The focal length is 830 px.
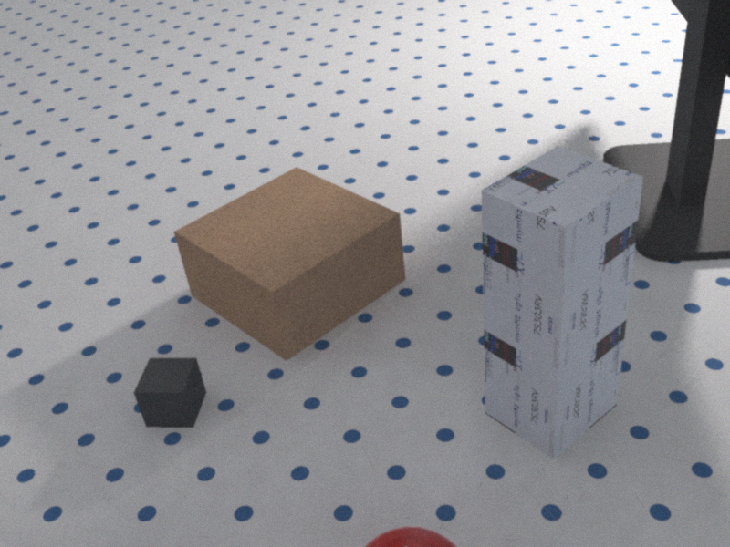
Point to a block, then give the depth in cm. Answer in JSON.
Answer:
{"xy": [171, 393], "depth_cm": 64.0}

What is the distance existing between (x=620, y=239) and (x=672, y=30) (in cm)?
82.6

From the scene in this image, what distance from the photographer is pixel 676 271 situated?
0.763 metres

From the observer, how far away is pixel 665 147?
929 millimetres

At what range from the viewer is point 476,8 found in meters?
1.385

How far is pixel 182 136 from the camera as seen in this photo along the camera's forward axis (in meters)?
1.098

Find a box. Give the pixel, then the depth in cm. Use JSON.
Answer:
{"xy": [557, 294], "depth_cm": 51.3}

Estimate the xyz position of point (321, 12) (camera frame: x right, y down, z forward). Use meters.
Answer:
(-0.076, -0.458, 1.447)

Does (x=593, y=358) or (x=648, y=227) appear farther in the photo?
(x=648, y=227)

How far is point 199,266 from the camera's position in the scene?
755mm

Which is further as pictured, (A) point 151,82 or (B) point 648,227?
(A) point 151,82

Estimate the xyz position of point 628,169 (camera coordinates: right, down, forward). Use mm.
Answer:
(287, -114, 899)

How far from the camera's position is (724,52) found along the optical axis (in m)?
0.736

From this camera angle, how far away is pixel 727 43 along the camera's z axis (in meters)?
0.730

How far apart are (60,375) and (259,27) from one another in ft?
2.817

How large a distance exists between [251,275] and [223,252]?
48 millimetres

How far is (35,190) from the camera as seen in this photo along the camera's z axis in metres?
1.016

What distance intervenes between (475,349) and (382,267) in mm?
119

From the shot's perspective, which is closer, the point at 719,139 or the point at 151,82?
the point at 719,139
